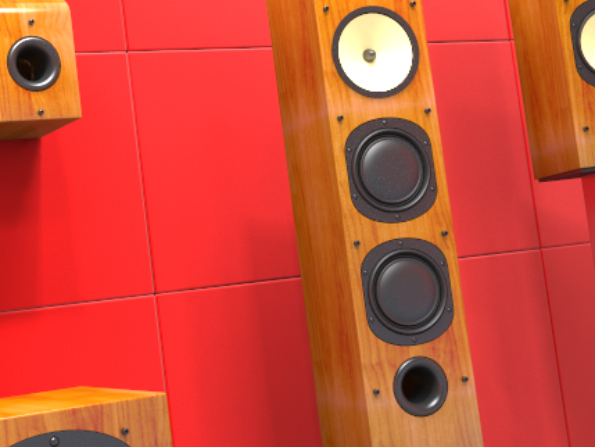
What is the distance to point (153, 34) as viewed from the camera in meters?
2.53

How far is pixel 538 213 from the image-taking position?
9.84 ft

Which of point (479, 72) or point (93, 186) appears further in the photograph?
point (479, 72)

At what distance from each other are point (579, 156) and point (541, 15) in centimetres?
30

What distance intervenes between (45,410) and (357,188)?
2.27ft

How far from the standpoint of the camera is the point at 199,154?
8.39 feet

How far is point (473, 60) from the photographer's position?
295 cm

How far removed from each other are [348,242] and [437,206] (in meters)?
0.18

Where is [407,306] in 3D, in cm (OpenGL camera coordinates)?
(18, -14, -213)

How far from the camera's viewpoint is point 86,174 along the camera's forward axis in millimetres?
2423

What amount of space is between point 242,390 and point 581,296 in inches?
36.9

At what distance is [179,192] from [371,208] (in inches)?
21.2

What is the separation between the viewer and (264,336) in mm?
2592

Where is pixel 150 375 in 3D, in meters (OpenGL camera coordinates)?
(-0.29, -0.30, -2.45)

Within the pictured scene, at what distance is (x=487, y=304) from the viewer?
2.89m

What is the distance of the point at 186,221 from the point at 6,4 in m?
0.62

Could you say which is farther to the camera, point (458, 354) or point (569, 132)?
point (569, 132)

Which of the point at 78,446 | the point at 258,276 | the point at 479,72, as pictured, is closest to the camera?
the point at 78,446

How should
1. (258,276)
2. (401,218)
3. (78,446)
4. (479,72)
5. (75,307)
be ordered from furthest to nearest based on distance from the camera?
(479,72) → (258,276) → (75,307) → (401,218) → (78,446)

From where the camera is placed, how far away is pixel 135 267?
246 cm

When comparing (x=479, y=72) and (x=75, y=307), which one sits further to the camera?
(x=479, y=72)

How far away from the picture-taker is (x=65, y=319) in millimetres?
2372

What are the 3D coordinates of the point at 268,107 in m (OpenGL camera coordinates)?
(-0.06, 0.25, -2.65)
